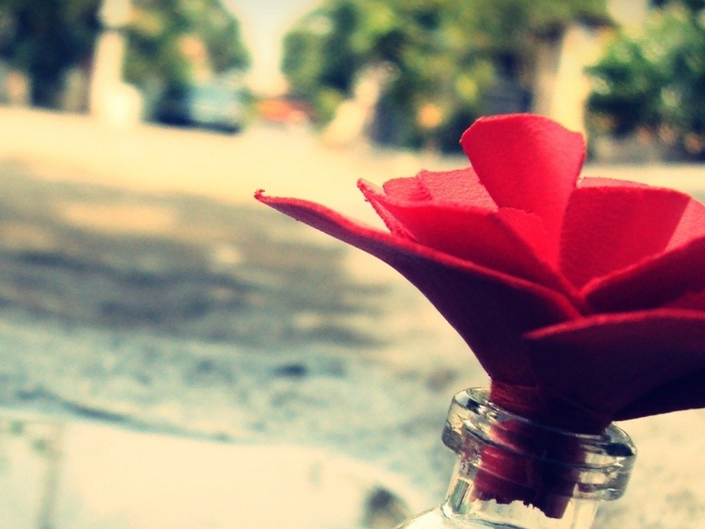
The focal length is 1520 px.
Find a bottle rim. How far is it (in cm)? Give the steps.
Position in the image: (538, 448)
Opposite edges: (447, 422), (629, 475)
Apparent span = √((629 - 447)² + (475 - 422)²) = 190 px
Physical span ≈ 1.8 cm
Depth = focal length × physical span / apparent span = 1520 × 1.8 / 190 = 14.4 cm
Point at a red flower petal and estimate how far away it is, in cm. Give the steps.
Position in the image: (454, 288)
Opposite edges: (260, 191), (567, 320)
Apparent span = √((567 - 260)² + (320 - 191)²) = 333 px
Physical span ≈ 3.0 cm
Depth = focal length × physical span / apparent span = 1520 × 3.0 / 333 = 13.7 cm
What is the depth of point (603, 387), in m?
0.134
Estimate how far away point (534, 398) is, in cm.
14.0
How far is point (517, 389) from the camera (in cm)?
14.1
